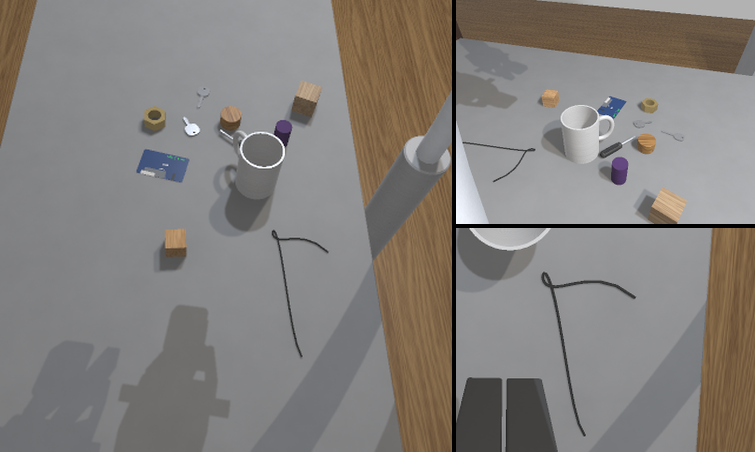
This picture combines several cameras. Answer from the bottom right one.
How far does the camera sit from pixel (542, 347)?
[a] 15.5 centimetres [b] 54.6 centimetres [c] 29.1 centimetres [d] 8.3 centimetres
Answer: b
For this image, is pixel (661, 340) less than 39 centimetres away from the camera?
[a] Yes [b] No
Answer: b
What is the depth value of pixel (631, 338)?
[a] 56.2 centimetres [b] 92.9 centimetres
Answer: a
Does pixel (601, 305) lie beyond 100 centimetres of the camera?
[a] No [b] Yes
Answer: a
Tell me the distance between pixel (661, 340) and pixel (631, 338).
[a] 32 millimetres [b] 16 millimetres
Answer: a
